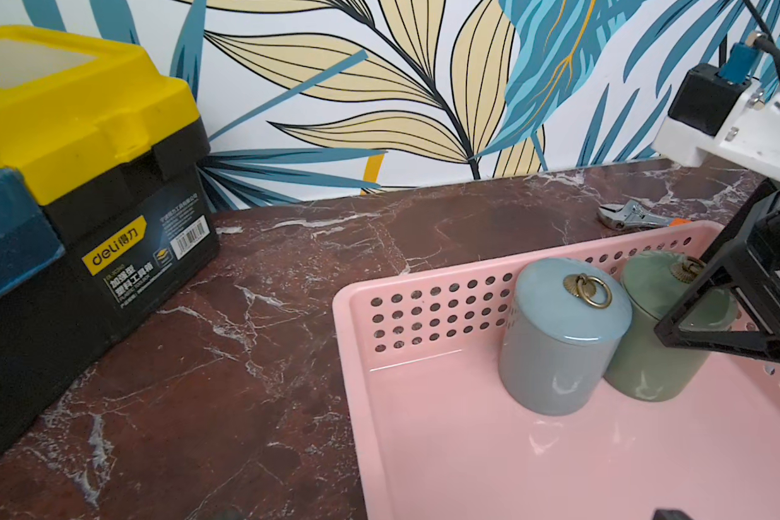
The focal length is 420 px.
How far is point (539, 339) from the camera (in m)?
0.278
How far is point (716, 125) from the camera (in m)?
0.240
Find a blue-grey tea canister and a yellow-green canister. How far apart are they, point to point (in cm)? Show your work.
Blue-grey tea canister: at (570, 317), depth ≈ 27.2 cm
Yellow-green canister: at (650, 370), depth ≈ 31.6 cm
Difference in the image plane ≈ 8.3 cm
Depth difference = 31.6 - 27.2 = 4.4 cm
Distance = sqrt(difference in the image plane^2 + depth difference^2) = sqrt(8.3^2 + 4.4^2) = 9.4 cm
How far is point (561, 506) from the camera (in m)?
0.278
